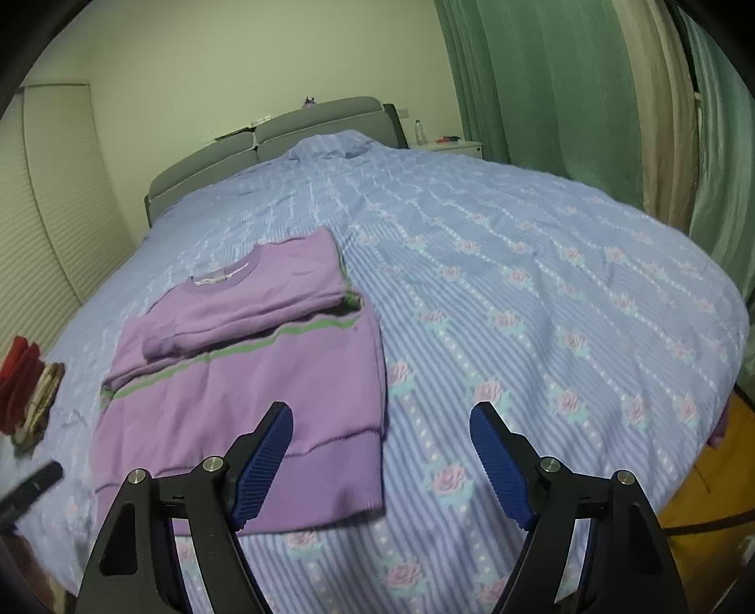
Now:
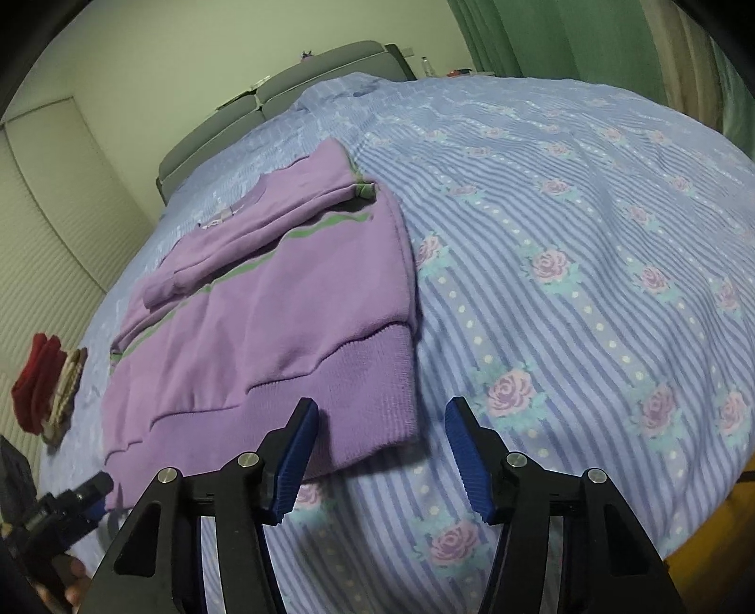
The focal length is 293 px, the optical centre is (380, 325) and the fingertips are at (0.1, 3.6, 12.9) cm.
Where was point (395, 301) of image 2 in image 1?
[370, 413]
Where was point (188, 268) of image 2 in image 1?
[190, 334]
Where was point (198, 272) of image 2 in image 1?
[199, 341]
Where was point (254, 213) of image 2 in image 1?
[252, 295]
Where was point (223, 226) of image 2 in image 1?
[222, 299]
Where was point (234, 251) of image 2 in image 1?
[235, 331]
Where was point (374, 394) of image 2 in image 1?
[352, 477]
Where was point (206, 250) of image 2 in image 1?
[207, 320]
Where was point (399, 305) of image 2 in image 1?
[373, 418]
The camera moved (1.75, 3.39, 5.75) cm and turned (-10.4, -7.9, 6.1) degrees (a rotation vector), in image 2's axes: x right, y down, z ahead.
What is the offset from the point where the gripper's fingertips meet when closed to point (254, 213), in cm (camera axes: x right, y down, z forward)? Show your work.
Match in image 1: (252, 295)
Lens distortion: too large to triangulate
Depth ≈ 25.1 cm
Right of the camera ≈ -12.3 cm
Down from the camera ≈ -11.0 cm
Offset = (right, down, depth) - fingertips = (-12.3, -11.0, 25.1) - (0.1, 3.6, 12.9) = (-12.4, -14.6, 12.2) cm
If I closed now, would that point be between the fingertips? no
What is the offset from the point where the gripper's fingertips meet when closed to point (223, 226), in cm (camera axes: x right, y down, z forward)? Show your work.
Match in image 1: (222, 299)
Lens distortion: too large to triangulate
Depth ≈ 25.1 cm
Right of the camera ≈ -15.8 cm
Down from the camera ≈ -10.0 cm
Offset = (right, down, depth) - fingertips = (-15.8, -10.0, 25.1) - (0.1, 3.6, 12.9) = (-15.9, -13.6, 12.2) cm
If I closed now, would that point be between the fingertips? no
